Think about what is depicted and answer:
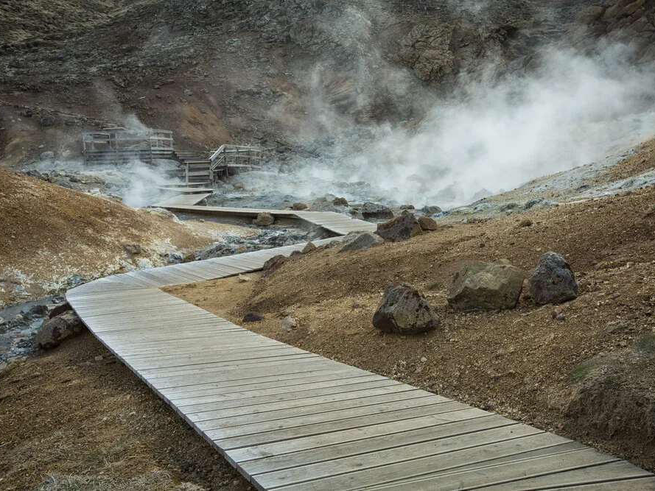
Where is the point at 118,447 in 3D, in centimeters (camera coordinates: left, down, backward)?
(128, 124, -364)

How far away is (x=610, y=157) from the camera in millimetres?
13158

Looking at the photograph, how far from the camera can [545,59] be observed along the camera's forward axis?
25.2 m

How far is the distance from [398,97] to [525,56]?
21.3 ft

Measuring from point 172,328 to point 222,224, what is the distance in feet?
30.2

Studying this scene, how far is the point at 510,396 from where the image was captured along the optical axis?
11.0ft

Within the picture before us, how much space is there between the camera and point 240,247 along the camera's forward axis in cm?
1125

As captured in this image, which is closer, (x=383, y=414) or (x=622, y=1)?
(x=383, y=414)

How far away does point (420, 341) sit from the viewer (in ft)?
14.3

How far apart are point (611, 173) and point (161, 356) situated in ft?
30.7

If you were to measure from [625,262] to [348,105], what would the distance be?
86.9ft

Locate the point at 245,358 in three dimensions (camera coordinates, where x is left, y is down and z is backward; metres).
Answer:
(0.62, 0.85, -4.46)

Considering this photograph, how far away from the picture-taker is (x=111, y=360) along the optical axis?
219 inches

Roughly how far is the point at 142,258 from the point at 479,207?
621cm

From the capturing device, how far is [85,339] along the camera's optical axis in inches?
250

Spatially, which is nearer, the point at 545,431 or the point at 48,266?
the point at 545,431

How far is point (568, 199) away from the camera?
9450 mm

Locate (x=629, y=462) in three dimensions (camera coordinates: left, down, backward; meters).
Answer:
(-1.35, 0.97, -2.59)

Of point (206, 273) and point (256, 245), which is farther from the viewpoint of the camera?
point (256, 245)

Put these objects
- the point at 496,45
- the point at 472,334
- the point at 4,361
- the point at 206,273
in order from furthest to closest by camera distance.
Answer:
the point at 496,45 > the point at 206,273 > the point at 4,361 > the point at 472,334

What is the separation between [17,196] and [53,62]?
23853 millimetres

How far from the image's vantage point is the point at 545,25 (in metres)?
31.1

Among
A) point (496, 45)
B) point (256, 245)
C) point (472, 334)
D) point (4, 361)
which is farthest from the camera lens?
point (496, 45)
